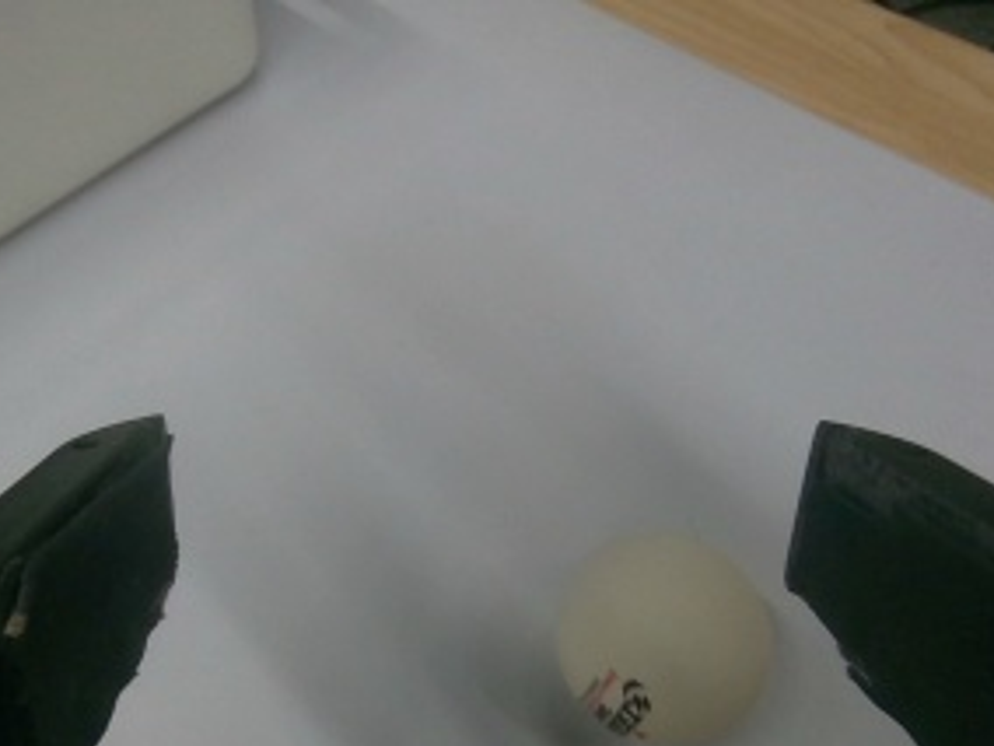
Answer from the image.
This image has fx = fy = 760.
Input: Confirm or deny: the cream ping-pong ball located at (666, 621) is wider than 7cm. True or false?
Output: False.
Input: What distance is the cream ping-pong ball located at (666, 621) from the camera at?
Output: Roughly 133mm.
